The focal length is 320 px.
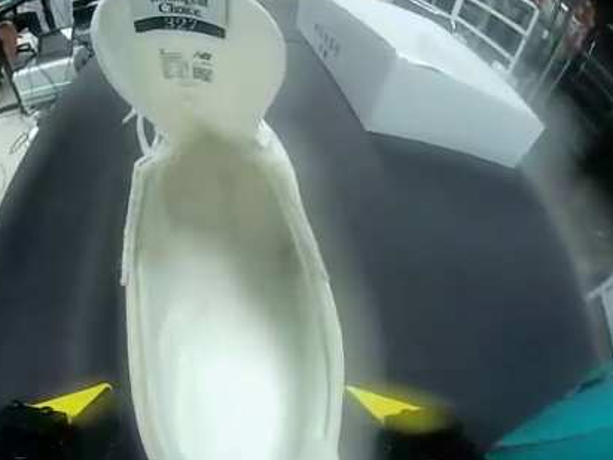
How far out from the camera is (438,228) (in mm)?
282

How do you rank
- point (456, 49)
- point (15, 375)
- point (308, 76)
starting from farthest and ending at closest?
1. point (456, 49)
2. point (308, 76)
3. point (15, 375)

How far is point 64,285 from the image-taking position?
0.536ft

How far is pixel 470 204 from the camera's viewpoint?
0.322 metres

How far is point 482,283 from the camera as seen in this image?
26.1 cm

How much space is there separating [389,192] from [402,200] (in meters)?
0.015

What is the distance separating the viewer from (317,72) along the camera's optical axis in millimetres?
409

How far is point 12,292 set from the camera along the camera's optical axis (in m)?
0.146

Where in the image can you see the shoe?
[234,365]

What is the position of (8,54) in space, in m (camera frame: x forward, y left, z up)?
(1.103, 1.776, 1.300)

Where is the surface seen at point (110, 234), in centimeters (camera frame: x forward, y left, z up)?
(19.4, 13.9, 0.0)

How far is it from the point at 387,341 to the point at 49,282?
240 millimetres

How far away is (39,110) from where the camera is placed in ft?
4.174

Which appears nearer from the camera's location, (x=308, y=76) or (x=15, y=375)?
(x=15, y=375)

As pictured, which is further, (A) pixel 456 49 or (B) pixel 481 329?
(A) pixel 456 49

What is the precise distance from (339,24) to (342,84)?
0.094m

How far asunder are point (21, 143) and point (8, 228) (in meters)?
1.657

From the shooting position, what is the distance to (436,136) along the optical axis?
358mm
